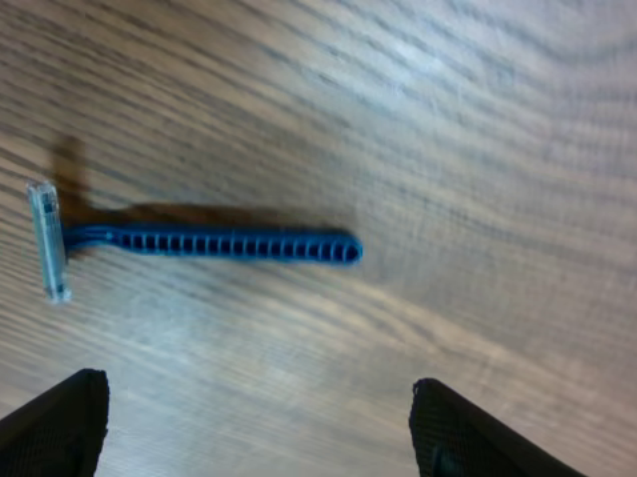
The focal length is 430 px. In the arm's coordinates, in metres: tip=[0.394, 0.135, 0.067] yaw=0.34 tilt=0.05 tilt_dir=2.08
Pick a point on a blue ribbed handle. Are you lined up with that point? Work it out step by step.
Blue ribbed handle: pixel (239, 244)
Going straight down, the gripper lands at: (257, 257)
Error right in the image ≈ -0.007 m
Error up in the image ≈ 0.005 m
Image right, in the arm's axes = (cos(yaw), sin(yaw)) = (cos(0.34), sin(0.34)) = (0.943, 0.333)
Image up, in the arm's axes = (-sin(yaw), cos(yaw)) = (-0.333, 0.943)
Move = error right × image right + error up × image up = -0.007 × (0.943, 0.333) + 0.005 × (-0.333, 0.943) = (-0.008, 0.002) m
Target = tip + move = (0.394, 0.135) + (-0.008, 0.002) = (0.386, 0.137) m
Length of the move = √((-0.008)² + 0.002²) = 0.008 m
Lined up (within 0.02 m)? 0.008 < 0.02, so yes
